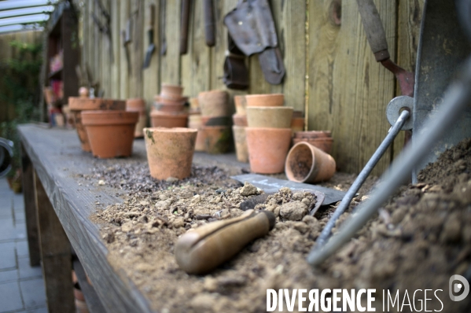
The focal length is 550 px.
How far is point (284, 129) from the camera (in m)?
1.048
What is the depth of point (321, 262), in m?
0.537
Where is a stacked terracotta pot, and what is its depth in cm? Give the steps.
Location: (267, 132)
Edge pixels: (267, 94), (268, 173)
Size in pixels = √((268 − 267)² + (173 − 94)²) = 79 px
Real size ≈ 15.1 cm
Depth = focal length × real size ÷ size in pixels = 550 × 15.1 ÷ 79 = 105.1 cm
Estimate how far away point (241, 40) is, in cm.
126.0
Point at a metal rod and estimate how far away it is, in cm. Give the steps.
Location: (362, 178)
Edge pixels: (314, 248), (407, 112)
Size in pixels = √((407 − 314)² + (248 − 112)²) = 165 px
Real size ≈ 20.2 cm
Depth = focal length × real size ÷ size in pixels = 550 × 20.2 ÷ 165 = 67.3 cm
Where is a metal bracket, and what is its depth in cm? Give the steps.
Location: (399, 108)
Edge pixels: (399, 96), (401, 130)
Size in pixels = √((401 − 399)² + (130 − 96)²) = 34 px
Real size ≈ 4.6 cm
Depth = focal length × real size ÷ size in pixels = 550 × 4.6 ÷ 34 = 74.4 cm
